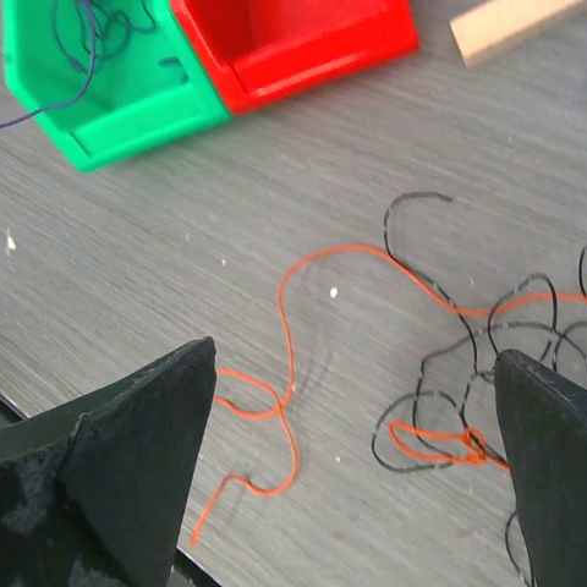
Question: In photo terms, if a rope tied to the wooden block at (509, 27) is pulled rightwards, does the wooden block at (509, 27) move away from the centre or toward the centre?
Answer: Away from the centre

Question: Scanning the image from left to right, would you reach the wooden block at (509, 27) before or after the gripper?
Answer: After

